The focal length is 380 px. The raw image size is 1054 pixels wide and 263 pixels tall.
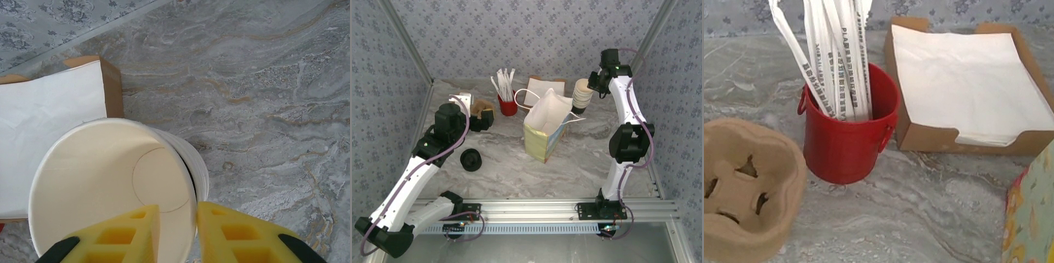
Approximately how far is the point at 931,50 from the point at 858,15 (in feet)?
0.72

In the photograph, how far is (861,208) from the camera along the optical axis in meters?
0.44

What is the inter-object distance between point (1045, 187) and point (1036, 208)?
22mm

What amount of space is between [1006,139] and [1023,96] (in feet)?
0.27

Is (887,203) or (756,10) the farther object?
(756,10)

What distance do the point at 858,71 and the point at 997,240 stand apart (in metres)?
0.25

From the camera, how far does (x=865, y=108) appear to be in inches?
16.88

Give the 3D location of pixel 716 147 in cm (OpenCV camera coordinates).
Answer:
(-14.7, 1.5, 33.5)

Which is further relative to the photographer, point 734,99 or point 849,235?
point 734,99

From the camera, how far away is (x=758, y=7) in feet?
1.86

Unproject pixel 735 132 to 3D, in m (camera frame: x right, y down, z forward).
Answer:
(-0.128, 0.001, 0.332)

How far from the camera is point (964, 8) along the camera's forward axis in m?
0.69

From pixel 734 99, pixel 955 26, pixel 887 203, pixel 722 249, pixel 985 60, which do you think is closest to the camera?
pixel 722 249

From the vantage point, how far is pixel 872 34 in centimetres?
63.3

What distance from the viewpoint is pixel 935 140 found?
48.4 centimetres

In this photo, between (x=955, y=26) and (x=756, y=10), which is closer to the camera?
(x=756, y=10)

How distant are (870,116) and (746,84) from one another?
0.651 feet

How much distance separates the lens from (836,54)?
39.7cm

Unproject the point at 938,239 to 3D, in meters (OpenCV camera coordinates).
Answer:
(0.065, 0.120, 0.437)

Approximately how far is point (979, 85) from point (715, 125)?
0.36m

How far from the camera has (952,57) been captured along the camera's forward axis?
57.2 centimetres

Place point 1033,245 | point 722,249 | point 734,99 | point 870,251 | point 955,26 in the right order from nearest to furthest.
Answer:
point 722,249, point 1033,245, point 870,251, point 734,99, point 955,26

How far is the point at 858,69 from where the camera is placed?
15.98 inches
